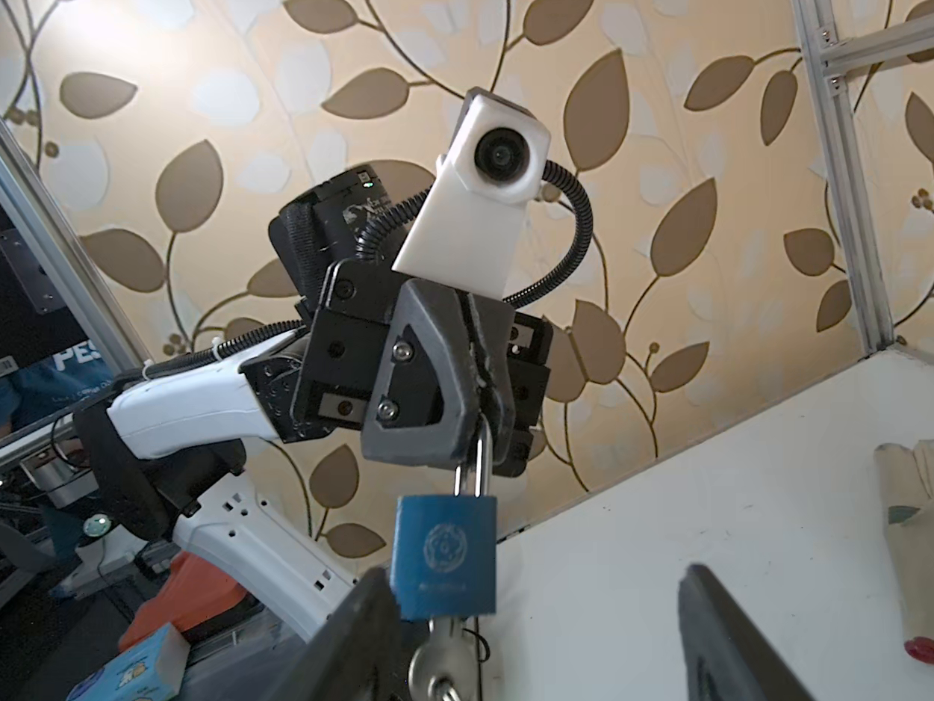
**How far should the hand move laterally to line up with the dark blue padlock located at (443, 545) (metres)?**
0.021 metres to the left

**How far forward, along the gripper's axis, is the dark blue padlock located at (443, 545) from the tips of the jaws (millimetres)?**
19 millimetres

